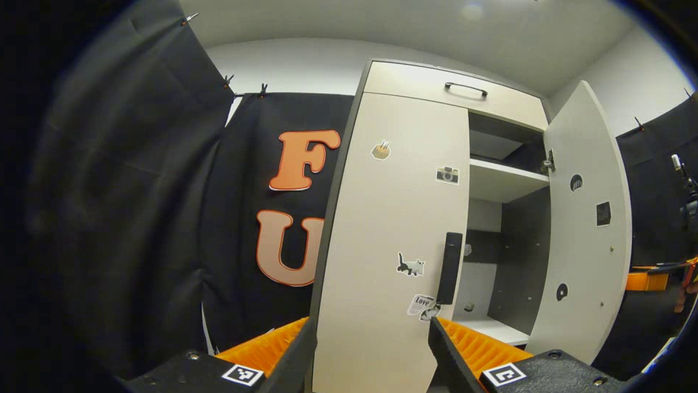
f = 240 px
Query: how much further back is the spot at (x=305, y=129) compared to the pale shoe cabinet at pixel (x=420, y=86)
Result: 51.3 cm
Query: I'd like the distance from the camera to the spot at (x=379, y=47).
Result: 190.3 cm
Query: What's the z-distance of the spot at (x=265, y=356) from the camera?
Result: 8.4 cm
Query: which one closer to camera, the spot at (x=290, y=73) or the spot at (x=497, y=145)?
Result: The spot at (x=497, y=145)
